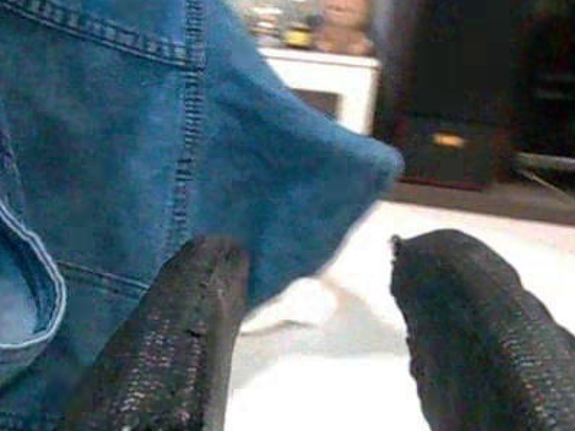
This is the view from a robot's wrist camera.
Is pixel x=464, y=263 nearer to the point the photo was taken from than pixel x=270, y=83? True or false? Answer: True.
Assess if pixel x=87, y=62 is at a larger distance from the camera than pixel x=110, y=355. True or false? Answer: True.
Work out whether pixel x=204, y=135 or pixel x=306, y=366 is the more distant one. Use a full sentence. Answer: Of the pair pixel x=204, y=135 and pixel x=306, y=366, the one farther out is pixel x=306, y=366.
